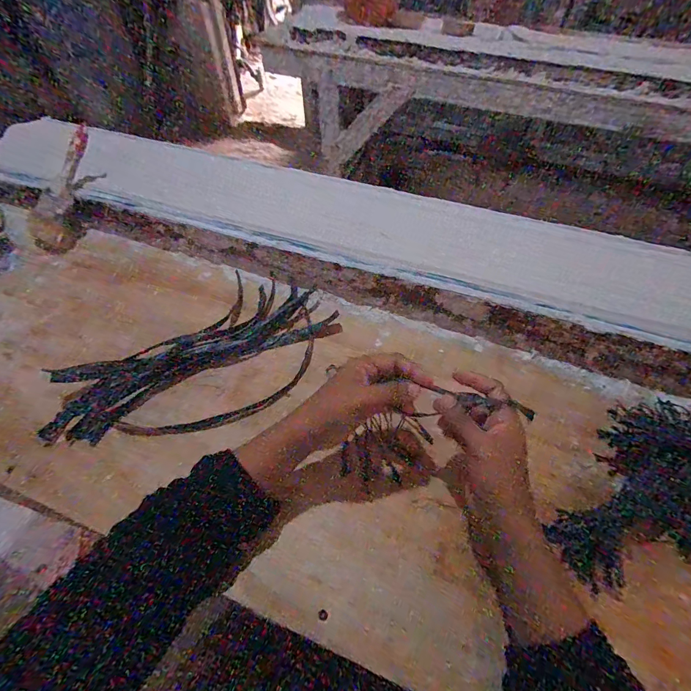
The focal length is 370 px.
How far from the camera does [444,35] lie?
1.030 metres

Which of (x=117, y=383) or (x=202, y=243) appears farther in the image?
(x=202, y=243)

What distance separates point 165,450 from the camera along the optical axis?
1.328ft

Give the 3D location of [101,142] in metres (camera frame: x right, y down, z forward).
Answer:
(-0.373, -0.310, 0.572)

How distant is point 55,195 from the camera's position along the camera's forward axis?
56.7 cm

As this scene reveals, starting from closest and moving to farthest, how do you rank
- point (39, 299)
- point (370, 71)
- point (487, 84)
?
point (39, 299) < point (487, 84) < point (370, 71)

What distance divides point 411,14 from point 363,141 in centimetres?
35.4

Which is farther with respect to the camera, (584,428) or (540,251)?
(540,251)

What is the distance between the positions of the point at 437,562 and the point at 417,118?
126.3 centimetres

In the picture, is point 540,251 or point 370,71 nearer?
point 540,251

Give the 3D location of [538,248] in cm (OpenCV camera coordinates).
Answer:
(30.5, -15.3, 59.1)

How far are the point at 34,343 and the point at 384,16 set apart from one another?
3.965 feet

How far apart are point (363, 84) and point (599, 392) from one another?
116.9 cm

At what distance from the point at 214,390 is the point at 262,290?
6.43 inches

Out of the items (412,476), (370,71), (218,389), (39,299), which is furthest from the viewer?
(370,71)

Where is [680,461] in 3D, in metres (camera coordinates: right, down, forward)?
(0.344, 0.119, 0.383)

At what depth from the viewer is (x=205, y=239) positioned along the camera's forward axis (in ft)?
1.916

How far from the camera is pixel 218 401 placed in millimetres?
437

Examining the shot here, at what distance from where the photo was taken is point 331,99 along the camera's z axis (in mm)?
1231

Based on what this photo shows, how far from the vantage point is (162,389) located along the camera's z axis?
17.22 inches

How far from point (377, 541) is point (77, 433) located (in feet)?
1.080

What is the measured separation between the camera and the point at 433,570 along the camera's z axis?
342 millimetres

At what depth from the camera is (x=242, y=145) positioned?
7.208 ft
